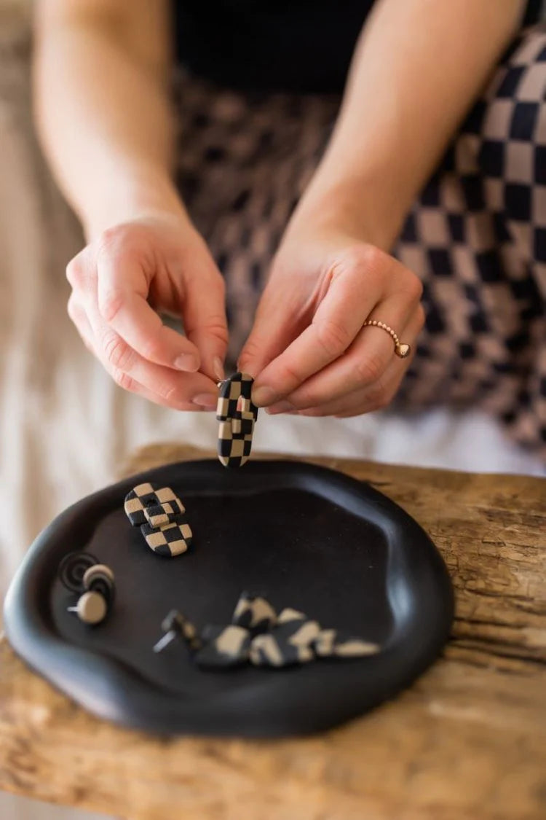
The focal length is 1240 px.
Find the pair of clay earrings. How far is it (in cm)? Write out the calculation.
Position in the image: (89, 586)
Edge pixels: (74, 552), (101, 621)
Apparent size = sqrt((101 - 74)^2 + (621 - 552)^2) = 74 px
Actual size ≈ 2.5 cm
Distance from the camera = focal length * actual size / apparent size = 1240 * 2.5 / 74 = 41.9 cm
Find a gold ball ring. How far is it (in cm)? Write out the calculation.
Position in the image: (398, 345)
Edge pixels: (367, 319), (408, 354)
Apparent size = sqrt((408 - 367)^2 + (354 - 319)^2) = 54 px
Actual size ≈ 2.1 cm
Distance from the camera = focal length * actual size / apparent size = 1240 * 2.1 / 54 = 48.2 cm
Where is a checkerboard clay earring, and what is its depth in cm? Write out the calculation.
Position in the image: (236, 420)
Edge pixels: (234, 466), (237, 373)
Apparent size = sqrt((237 - 234)^2 + (466 - 373)^2) = 93 px
Actual size ≈ 3.4 cm
Distance from the camera = focal length * actual size / apparent size = 1240 * 3.4 / 93 = 45.3 cm
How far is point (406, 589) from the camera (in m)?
0.42
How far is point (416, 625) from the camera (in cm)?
40.6
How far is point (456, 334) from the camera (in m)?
0.60
